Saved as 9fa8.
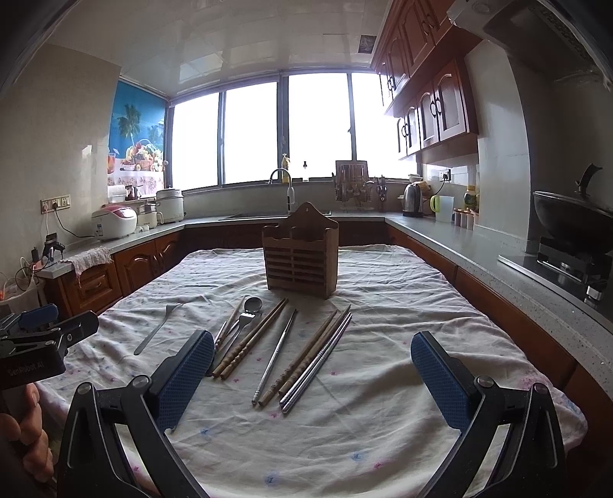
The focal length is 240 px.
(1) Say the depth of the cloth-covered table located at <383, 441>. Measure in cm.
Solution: 15.8
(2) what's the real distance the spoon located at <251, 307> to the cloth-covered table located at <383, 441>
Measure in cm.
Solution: 32.6
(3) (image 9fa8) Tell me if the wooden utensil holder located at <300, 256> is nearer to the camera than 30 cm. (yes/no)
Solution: No
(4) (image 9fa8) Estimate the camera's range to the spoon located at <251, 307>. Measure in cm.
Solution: 42.3
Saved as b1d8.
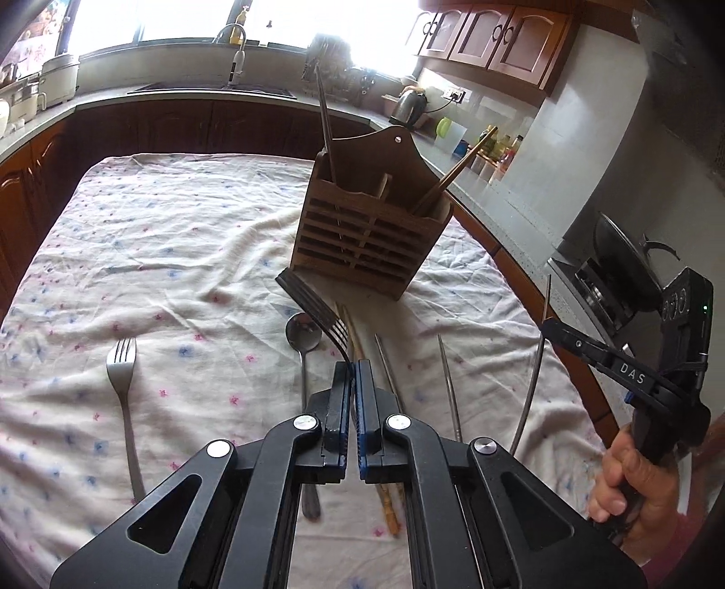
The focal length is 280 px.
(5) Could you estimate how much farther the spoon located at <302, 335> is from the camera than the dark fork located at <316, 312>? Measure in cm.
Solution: 13.7
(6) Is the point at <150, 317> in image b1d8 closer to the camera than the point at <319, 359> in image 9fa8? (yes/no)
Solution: Yes
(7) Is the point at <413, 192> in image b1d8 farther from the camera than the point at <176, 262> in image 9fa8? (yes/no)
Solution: No
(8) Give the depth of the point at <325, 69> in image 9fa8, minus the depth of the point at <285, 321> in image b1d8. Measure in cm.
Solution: 149.8
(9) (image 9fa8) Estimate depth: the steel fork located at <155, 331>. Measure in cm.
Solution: 33.0
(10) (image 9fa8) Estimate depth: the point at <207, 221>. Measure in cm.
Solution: 167.3
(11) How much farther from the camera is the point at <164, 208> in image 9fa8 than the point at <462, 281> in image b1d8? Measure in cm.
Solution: 125.9
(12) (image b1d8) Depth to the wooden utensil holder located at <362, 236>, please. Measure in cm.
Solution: 28.7
